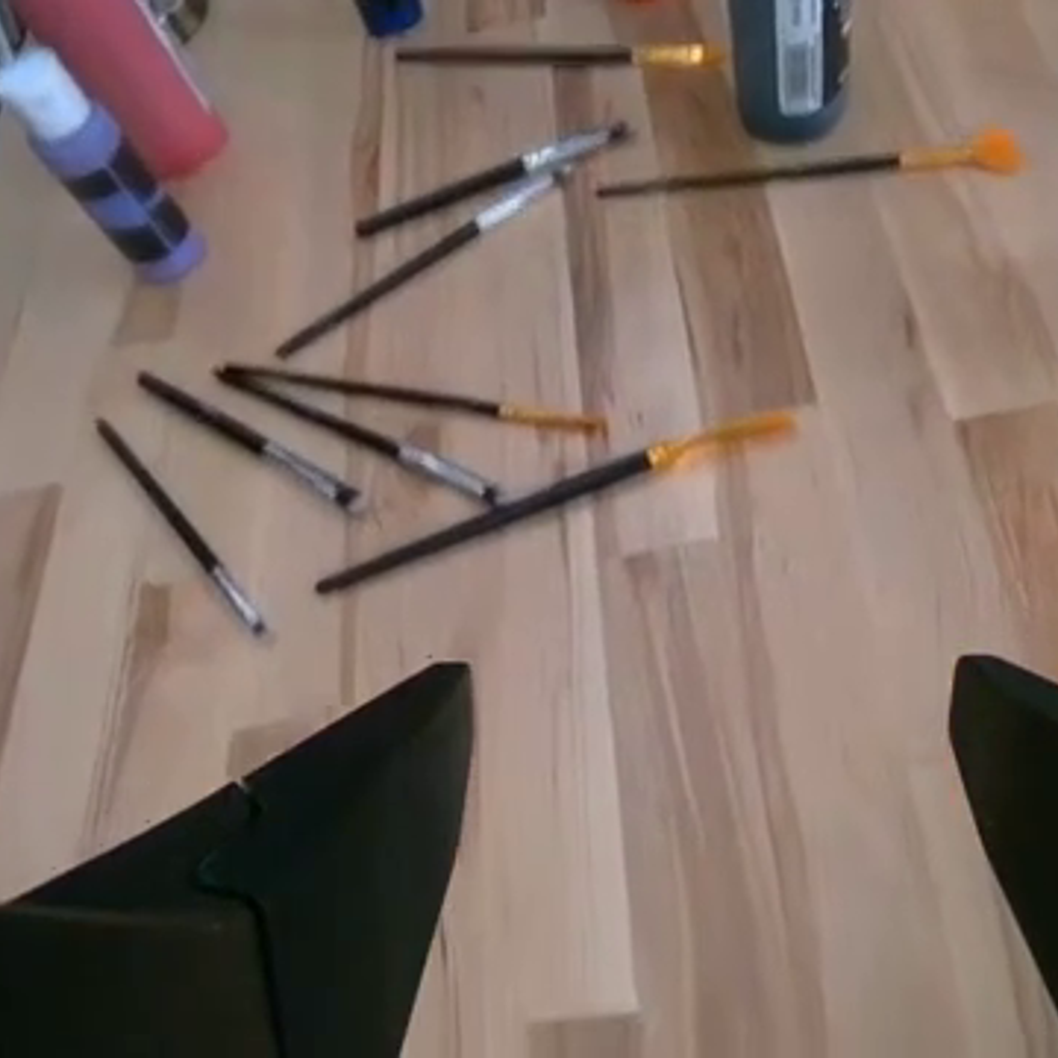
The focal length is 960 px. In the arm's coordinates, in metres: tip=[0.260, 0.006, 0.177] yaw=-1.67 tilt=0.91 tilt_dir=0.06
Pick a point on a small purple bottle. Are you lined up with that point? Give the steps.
Small purple bottle: at (80, 145)
Spot straight below the gripper: (807, 934)
Offset right in the picture ≈ -0.262 m
Offset up in the picture ≈ 0.287 m
Picture right, in the arm's axes = (cos(yaw), sin(yaw)) = (cos(-1.67), sin(-1.67)) = (-0.099, -0.995)
Picture up, in the arm's axes = (-sin(yaw), cos(yaw)) = (0.995, -0.099)
Move = offset right × picture right + offset up × picture up = -0.262 × (-0.099, -0.995) + 0.287 × (0.995, -0.099) = (0.312, 0.232) m
New position = tip + move = (0.260, 0.006) + (0.312, 0.232) = (0.572, 0.238) m
Length of the move = √(0.312² + 0.232²) = 0.389 m
Lined up (within 0.02 m)? 0.389 ≥ 0.02, so no
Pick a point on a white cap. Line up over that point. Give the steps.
White cap: at (36, 86)
Spot straight below the gripper: (807, 934)
Offset right in the picture ≈ -0.263 m
Offset up in the picture ≈ 0.291 m
Picture right, in the arm's axes = (cos(yaw), sin(yaw)) = (cos(-1.67), sin(-1.67)) = (-0.099, -0.995)
Picture up, in the arm's axes = (-sin(yaw), cos(yaw)) = (0.995, -0.099)
Move = offset right × picture right + offset up × picture up = -0.263 × (-0.099, -0.995) + 0.291 × (0.995, -0.099) = (0.316, 0.233) m
New position = tip + move = (0.260, 0.006) + (0.316, 0.233) = (0.576, 0.239) m
Length of the move = √(0.316² + 0.233²) = 0.393 m
Lined up before the move (within 0.02 m)? 0.393 ≥ 0.02, so no
